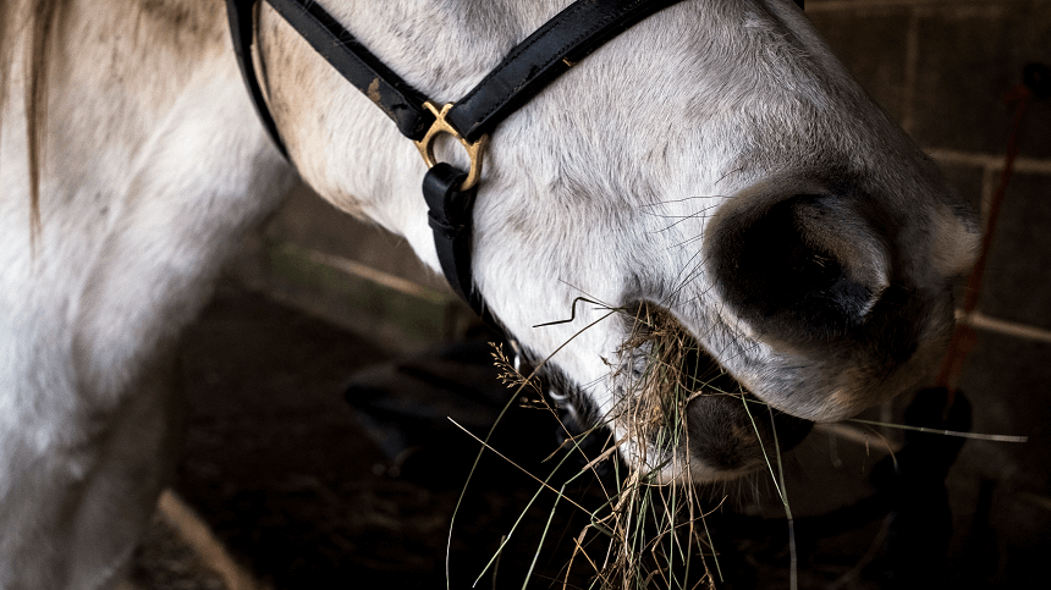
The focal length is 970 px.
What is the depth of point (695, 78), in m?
0.441
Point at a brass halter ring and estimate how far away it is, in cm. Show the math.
Position in the image: (451, 131)
Endpoints: (423, 104), (480, 175)
Apparent span = √((480 - 423)² + (175 - 104)²) = 91 px
True span ≈ 4.7 cm
Depth = focal length × true span / apparent span = 970 × 4.7 / 91 = 50.1 cm
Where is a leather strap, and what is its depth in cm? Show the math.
Position in the image: (452, 229)
Endpoints: (439, 163), (479, 315)
Apparent span = √((479 - 439)² + (315 - 163)²) = 157 px
True span ≈ 8.2 cm
Depth = focal length × true span / apparent span = 970 × 8.2 / 157 = 50.7 cm
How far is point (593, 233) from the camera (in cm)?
46.8
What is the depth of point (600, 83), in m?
0.464
